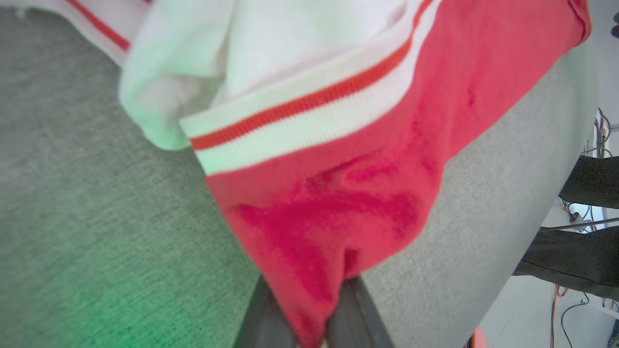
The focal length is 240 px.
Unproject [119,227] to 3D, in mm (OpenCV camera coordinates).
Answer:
(-67, 22, 82)

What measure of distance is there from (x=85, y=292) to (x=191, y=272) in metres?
0.035

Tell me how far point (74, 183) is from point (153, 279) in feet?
0.140

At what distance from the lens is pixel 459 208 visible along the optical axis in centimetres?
15.4

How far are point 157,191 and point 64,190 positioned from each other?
0.094 feet

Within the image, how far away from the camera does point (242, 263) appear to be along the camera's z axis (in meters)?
0.097

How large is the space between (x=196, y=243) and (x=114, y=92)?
62 millimetres

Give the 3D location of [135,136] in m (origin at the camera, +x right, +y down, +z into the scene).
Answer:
(-0.062, -0.010, 0.085)

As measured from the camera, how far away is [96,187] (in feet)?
0.264

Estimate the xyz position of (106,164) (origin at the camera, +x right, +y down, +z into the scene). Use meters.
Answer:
(-0.070, 0.000, 0.081)

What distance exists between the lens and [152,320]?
0.086m

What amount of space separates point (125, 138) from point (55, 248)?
43 millimetres

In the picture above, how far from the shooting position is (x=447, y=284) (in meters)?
0.161

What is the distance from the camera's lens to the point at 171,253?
0.088 meters

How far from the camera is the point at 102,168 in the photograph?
0.081 metres

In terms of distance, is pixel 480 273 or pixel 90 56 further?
pixel 480 273

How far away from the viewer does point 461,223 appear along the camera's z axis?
156 mm

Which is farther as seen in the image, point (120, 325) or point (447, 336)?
point (447, 336)

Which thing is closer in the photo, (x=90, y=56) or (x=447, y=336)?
(x=90, y=56)

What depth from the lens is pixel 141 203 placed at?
0.085m

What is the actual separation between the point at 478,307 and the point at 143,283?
223mm
